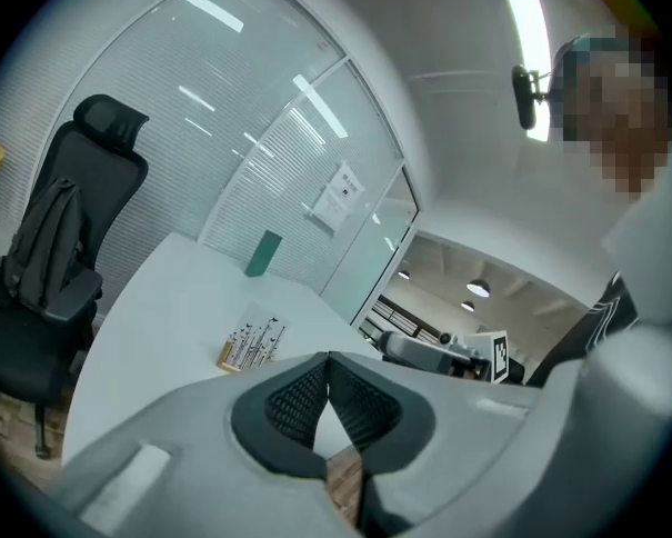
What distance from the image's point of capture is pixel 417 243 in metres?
4.528

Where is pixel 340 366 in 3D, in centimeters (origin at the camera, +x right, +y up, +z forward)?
(0.3, -5.9, 9.2)

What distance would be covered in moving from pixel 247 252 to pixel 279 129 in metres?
0.767

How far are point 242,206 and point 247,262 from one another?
34.8 centimetres

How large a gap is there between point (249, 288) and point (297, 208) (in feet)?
2.097

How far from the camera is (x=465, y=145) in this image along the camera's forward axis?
169.7cm

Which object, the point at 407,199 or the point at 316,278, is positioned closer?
the point at 316,278

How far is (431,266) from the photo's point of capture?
469.3cm

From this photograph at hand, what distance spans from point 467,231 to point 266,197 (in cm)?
234.4

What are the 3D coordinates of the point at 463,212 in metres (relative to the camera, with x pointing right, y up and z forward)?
(1.784, 0.782, 1.968)

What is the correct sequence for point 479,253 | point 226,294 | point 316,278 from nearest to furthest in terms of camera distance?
point 226,294, point 316,278, point 479,253

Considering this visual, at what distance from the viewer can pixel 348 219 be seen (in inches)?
55.19

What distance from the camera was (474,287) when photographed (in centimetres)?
282.8

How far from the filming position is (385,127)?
1.236 m

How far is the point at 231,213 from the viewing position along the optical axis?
2.685 feet

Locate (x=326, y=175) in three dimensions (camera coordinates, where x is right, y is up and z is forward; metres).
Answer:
(-0.067, 0.665, 1.094)

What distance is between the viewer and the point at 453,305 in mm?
4352

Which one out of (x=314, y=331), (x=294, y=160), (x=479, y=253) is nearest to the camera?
(x=314, y=331)

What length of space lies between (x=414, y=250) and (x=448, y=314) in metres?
2.132

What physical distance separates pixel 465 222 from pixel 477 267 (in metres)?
2.935

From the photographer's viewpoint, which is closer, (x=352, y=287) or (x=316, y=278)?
(x=316, y=278)

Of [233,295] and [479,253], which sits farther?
[479,253]

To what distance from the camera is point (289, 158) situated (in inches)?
35.10
